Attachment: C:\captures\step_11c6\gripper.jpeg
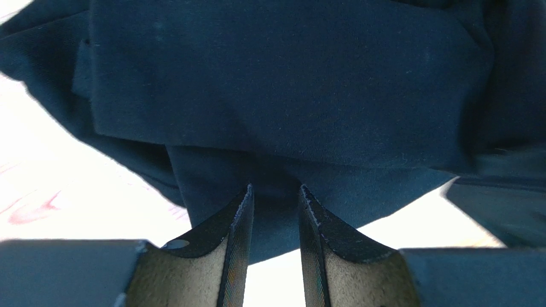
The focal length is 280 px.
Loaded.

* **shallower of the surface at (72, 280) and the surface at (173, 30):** surface at (72, 280)
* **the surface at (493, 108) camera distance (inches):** 5.2
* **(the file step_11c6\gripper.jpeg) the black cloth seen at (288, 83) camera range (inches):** 4.8
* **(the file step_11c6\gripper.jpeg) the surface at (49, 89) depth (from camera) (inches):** 4.7
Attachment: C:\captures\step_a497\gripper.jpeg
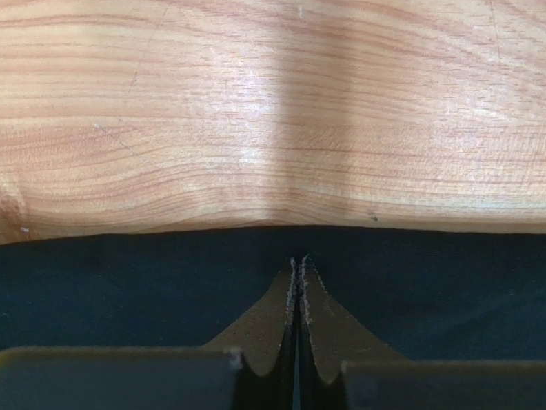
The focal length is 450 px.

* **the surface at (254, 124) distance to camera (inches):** 5.1
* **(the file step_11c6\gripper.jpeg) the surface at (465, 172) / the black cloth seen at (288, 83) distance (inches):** 3.9
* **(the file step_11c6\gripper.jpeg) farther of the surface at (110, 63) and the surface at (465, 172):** surface at (465, 172)
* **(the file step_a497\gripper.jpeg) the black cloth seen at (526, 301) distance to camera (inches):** 5.5
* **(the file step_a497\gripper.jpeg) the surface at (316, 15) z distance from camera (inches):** 4.5
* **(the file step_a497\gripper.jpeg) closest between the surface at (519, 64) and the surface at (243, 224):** surface at (519, 64)
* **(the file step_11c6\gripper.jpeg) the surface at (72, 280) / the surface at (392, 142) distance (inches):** 4.9
